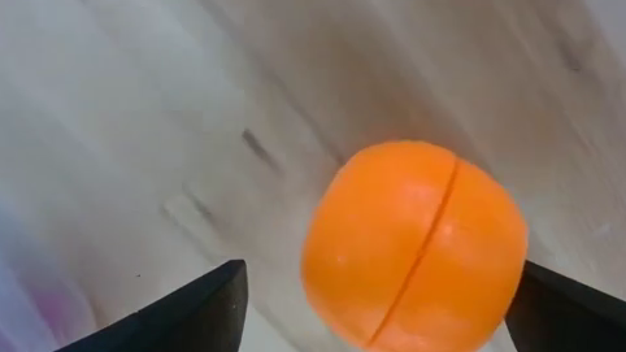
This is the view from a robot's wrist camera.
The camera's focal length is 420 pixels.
Q: I want to know how far the spot at 414,200 is from the camera. (Unit: cm) Round it. Number only.
A: 8
Q: In this picture, how far from the camera is the spot at 426,340, in cm? Round it. Number only.
A: 8
Q: Depth of the orange toy fruit at pixel 416,253 from the viewer, in cm? Round it. Number only.
A: 8
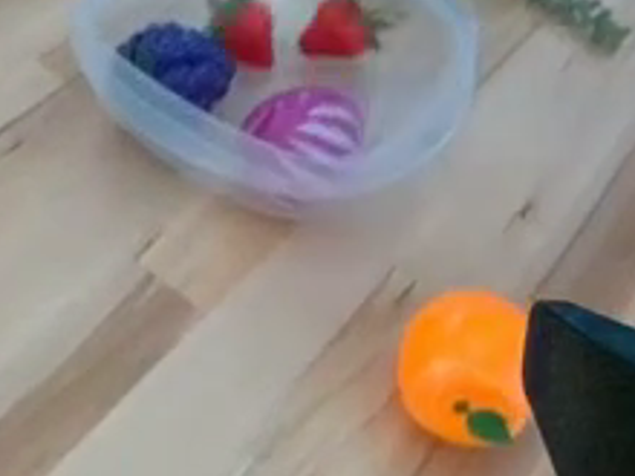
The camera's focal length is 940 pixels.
Q: I want to know how far the spot at 154,419 is from the camera. (Unit: cm) Round it. Number only.
A: 34
Q: In this picture, how far from the camera is the tub at pixel 275,62, in cm? Round it. Number only.
A: 47
Q: Depth of the spot at 431,134 from the viewer, in cm? Round it. Number only.
A: 41
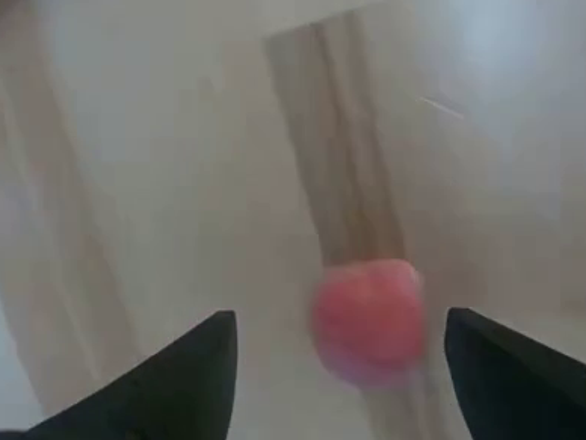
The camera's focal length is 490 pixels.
Q: I want to know how far the small pink-red ball at pixel 369,319 is from the camera. (Unit: cm) Round it. Number only.
A: 12
Q: In this picture, how far from the camera is the spot at 129,50, in cm? Round it. Number only.
A: 12
Q: Depth of the spot at 443,328 from the viewer, in cm? Round it. Number only.
A: 12
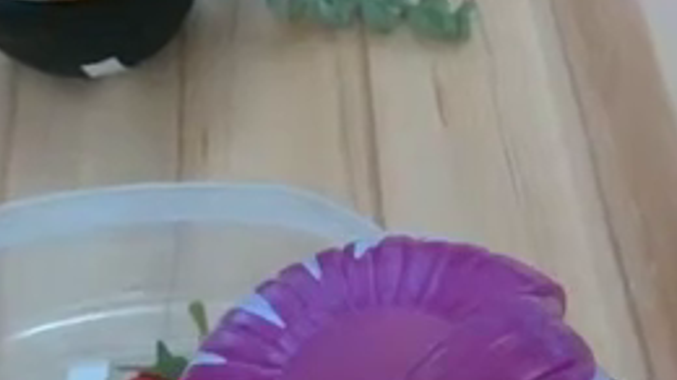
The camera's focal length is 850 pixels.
Q: I want to know how far the spot at 605,139 is from the camera. (Unit: cm) Round it. Number only.
A: 32
Q: In this picture, how far from the camera is the spot at 358,105, in cm? Round it. Number only.
A: 32
Q: Depth of the spot at 131,355 from the viewer, in cm? Round it. Number only.
A: 26
